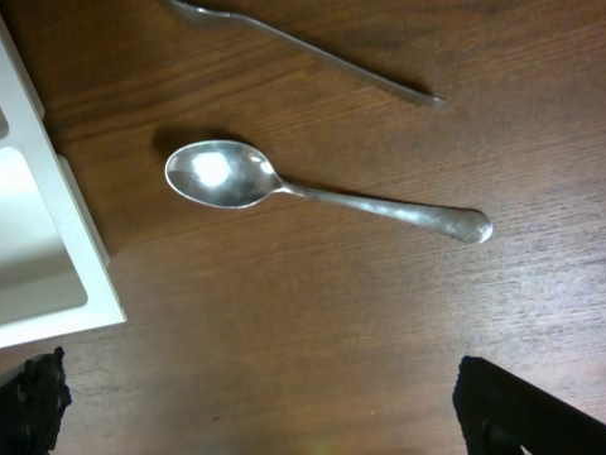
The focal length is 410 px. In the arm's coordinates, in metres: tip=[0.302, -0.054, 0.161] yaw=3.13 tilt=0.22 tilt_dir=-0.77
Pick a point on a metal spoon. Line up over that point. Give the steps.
Metal spoon: pixel (388, 84)
Going straight down, the gripper lands at: (301, 207)
Error right in the image ~ 0.045 m
Error up in the image ~ 0.074 m
Image right, in the arm's axes = (cos(yaw), sin(yaw)) = (cos(3.13), sin(3.13)) = (-1.000, 0.012)
Image up, in the arm's axes = (-sin(yaw), cos(yaw)) = (-0.012, -1.000)
Move = error right * image right + error up * image up = 0.045 * (-1.000, 0.012) + 0.074 * (-0.012, -1.000) = (-0.046, -0.073) m
New position = tip + move = (0.302, -0.054) + (-0.046, -0.073) = (0.256, -0.127) m
Distance to move = sqrt((-0.046)**2 + (-0.073)**2) = 0.086 m
Lined up already (within 0.02 m)? 0.086 >= 0.02, so no
